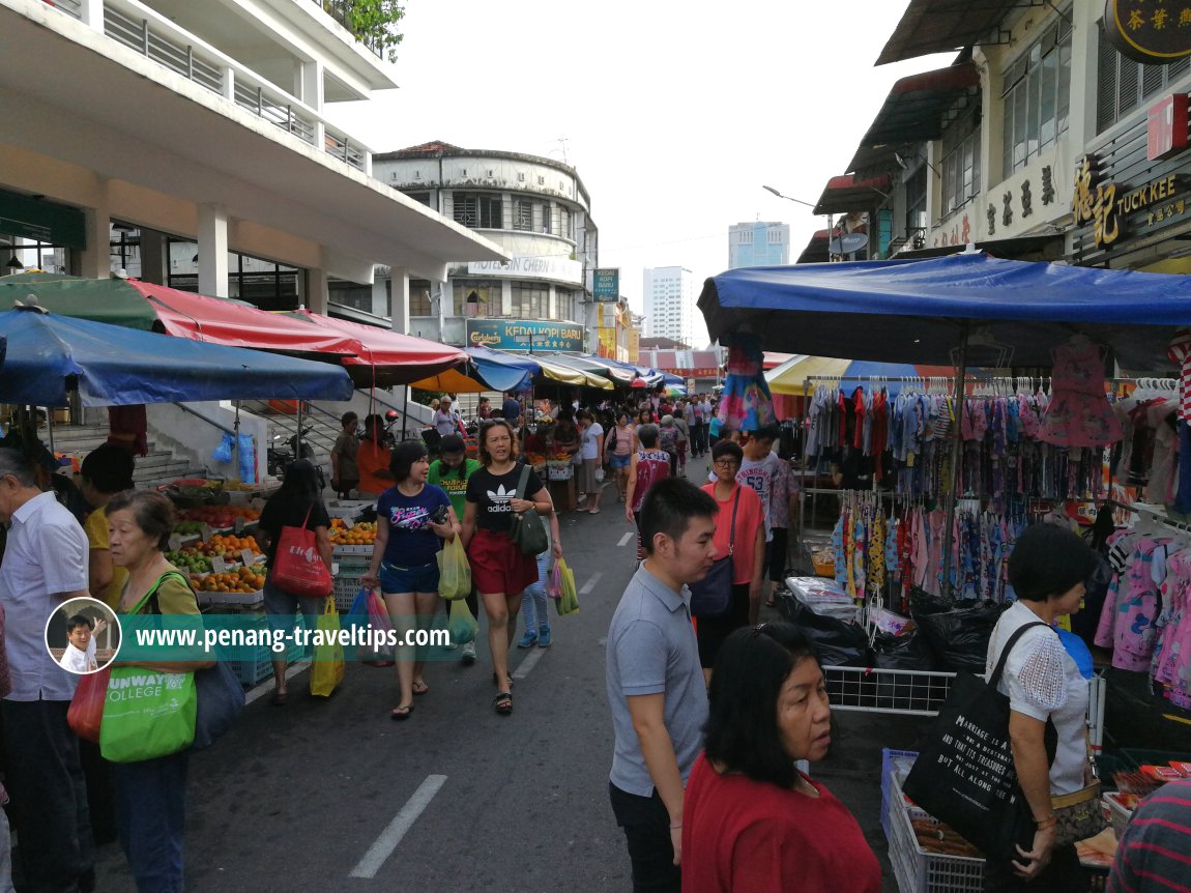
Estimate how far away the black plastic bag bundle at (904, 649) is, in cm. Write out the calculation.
Opposite edges: (874, 654), (932, 654)
Real span ≈ 29.1 cm
Span in pixels = 932 − 874 = 58 px
Focal length ≈ 800 px
Depth = focal length × real span / span in pixels = 800 × 29.1 / 58 = 401.4 cm
